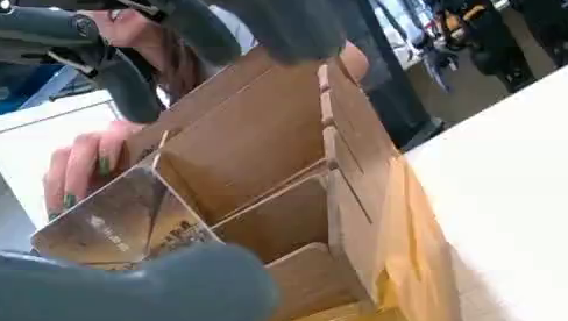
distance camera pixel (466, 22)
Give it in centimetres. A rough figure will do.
135 centimetres.
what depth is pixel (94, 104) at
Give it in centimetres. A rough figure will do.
56 centimetres.
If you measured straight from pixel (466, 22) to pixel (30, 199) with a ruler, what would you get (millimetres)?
1206 millimetres.
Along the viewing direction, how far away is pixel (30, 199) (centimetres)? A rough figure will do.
43 centimetres.
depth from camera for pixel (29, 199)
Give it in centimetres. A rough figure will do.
42 centimetres.
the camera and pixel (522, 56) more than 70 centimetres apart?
Yes.
